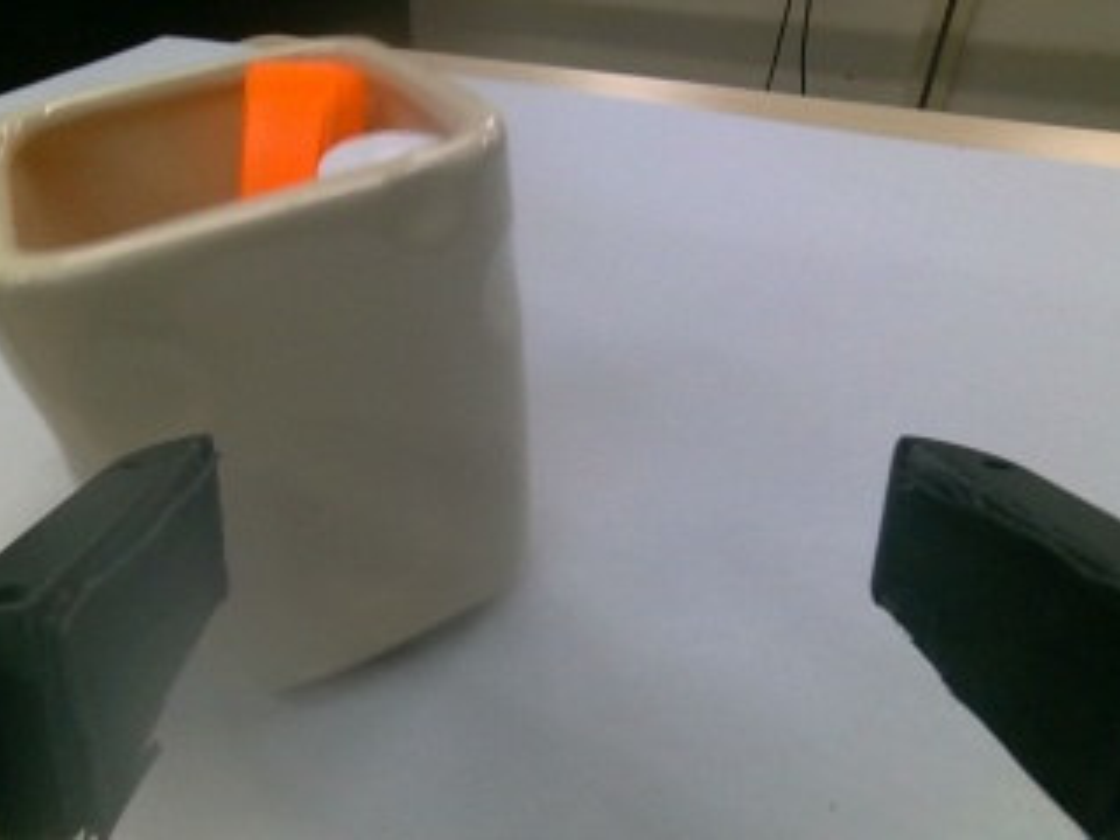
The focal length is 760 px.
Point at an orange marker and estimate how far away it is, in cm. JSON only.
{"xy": [295, 124], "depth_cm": 14.7}
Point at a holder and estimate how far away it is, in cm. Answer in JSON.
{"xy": [264, 386], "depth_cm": 11.3}
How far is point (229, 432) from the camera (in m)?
0.11
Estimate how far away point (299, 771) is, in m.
0.15
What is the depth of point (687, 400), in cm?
22.7
